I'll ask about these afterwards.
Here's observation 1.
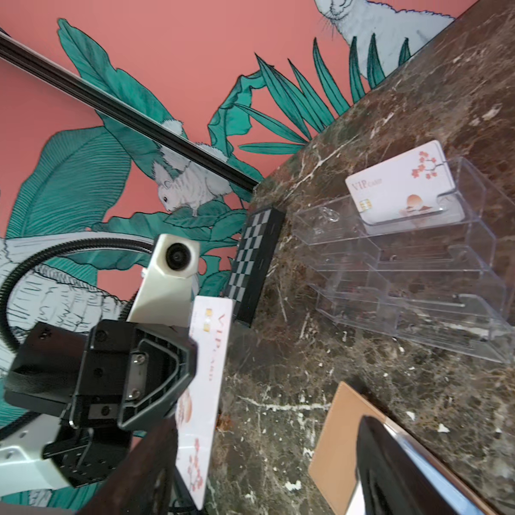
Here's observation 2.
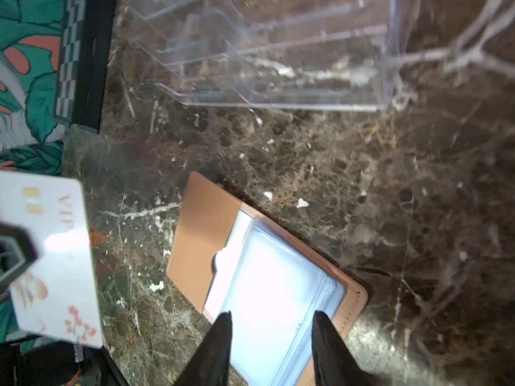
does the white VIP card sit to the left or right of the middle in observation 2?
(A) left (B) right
A
